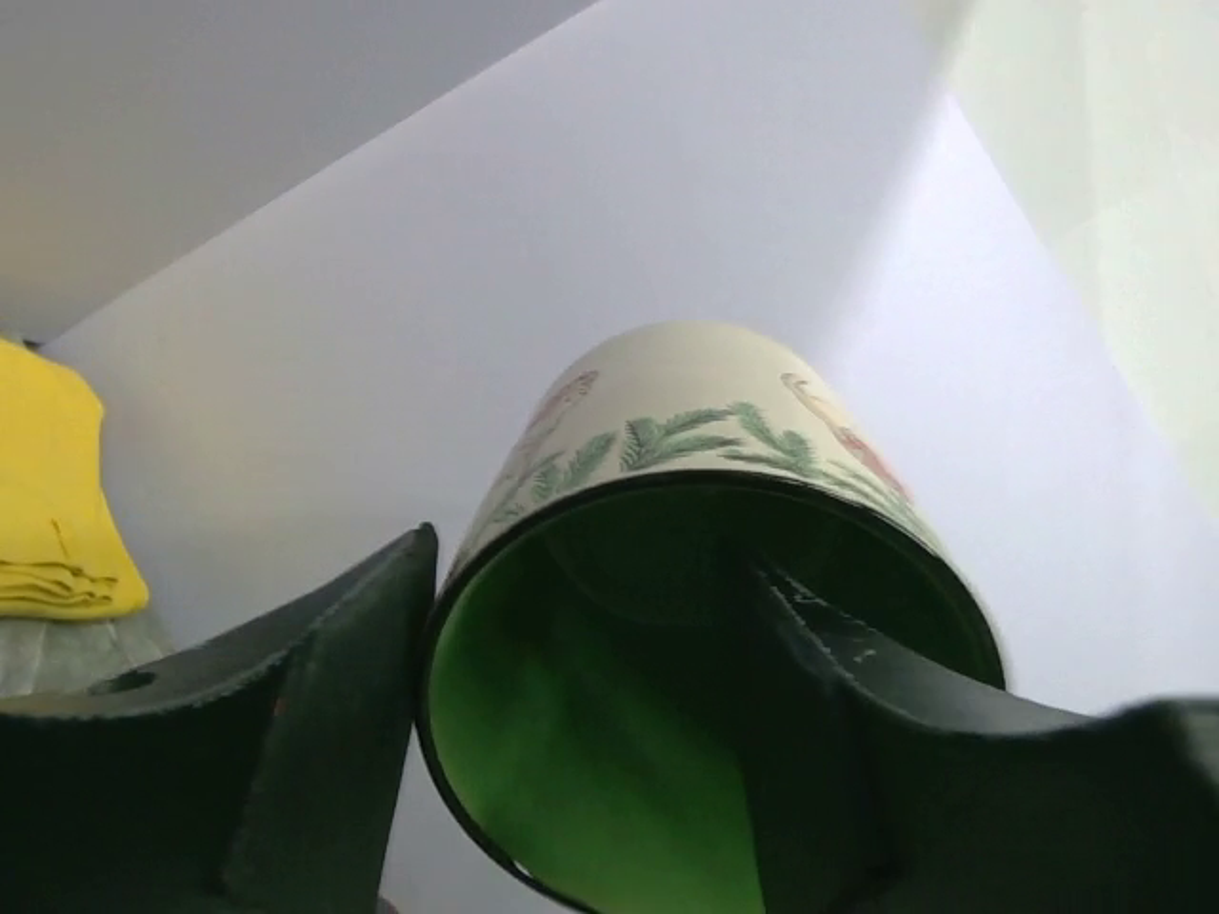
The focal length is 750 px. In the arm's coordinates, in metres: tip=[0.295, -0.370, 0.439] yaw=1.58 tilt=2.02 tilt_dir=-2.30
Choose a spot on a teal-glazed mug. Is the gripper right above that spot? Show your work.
Teal-glazed mug: pixel (578, 676)
Going straight down, the gripper lands at: (577, 550)
Gap right in the picture ≈ 0.027 m
Gap up in the picture ≈ 0.032 m, ignoring height (the point only appears below the landing spot because of the viewpoint)
Picture right, in the arm's axes = (cos(yaw), sin(yaw)) = (cos(1.58), sin(1.58)) = (-0.009, 1.000)
Picture up, in the arm's axes = (-sin(yaw), cos(yaw)) = (-1.000, -0.009)
Move = gap right × picture right + gap up × picture up = 0.027 × (-0.009, 1.000) + 0.032 × (-1.000, -0.009) = (-0.032, 0.027) m
Goal = tip + move = (0.295, -0.370) + (-0.032, 0.027) = (0.263, -0.343) m
Distance to move = √((-0.032)² + 0.027²) = 0.042 m
Lined up (within 0.02 m)? 0.042 ≥ 0.02, so no
